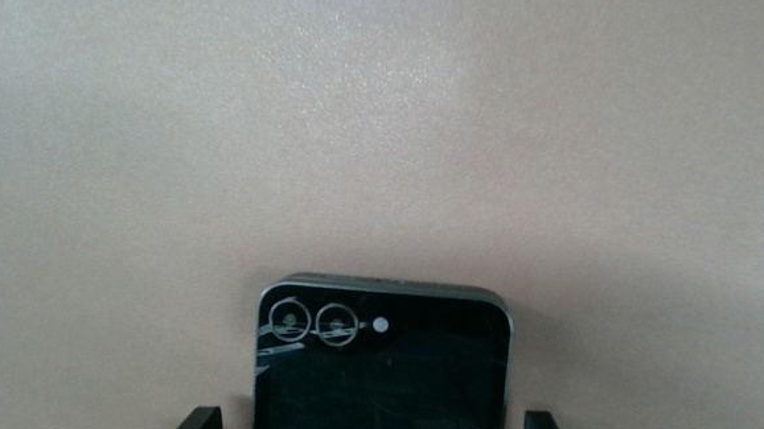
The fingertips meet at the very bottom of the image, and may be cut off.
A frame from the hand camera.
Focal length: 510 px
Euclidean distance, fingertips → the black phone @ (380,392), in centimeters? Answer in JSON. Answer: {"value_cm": 2.6}
